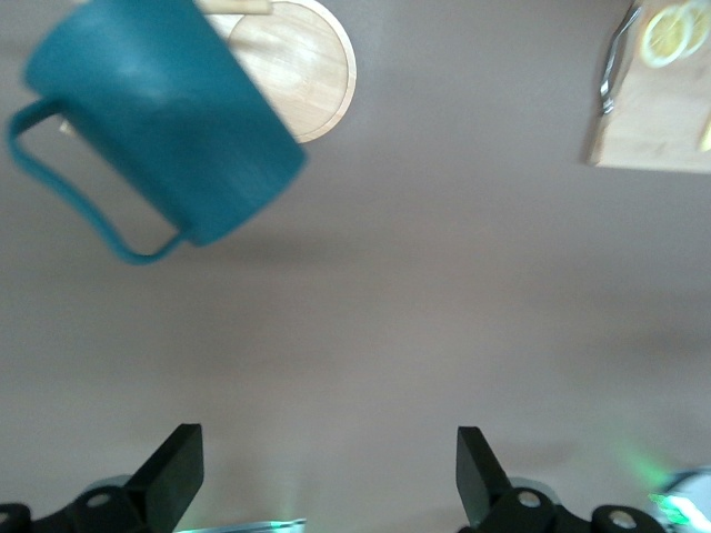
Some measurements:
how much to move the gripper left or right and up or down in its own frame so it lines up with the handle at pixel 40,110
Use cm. 17.2 centimeters left / 14.7 centimeters up.
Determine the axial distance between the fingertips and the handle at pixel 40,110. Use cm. 9.3 centimeters.
